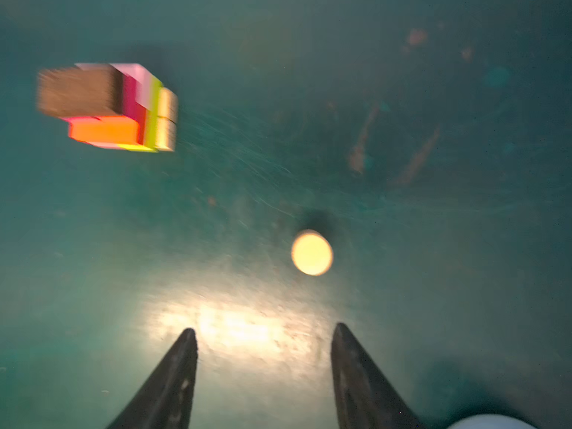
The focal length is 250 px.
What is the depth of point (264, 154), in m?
0.228
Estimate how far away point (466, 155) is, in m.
0.202
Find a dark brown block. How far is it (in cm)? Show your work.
Position in the image: (76, 92)
Endpoints: (37, 93), (122, 90)
Apparent size = sqrt((122 - 37)^2 + (93 - 90)^2) = 85 px
Physical size ≈ 6.2 cm
Depth = focal length * physical size / apparent size = 250 * 6.2 / 85 = 18.2 cm
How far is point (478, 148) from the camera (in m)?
0.201
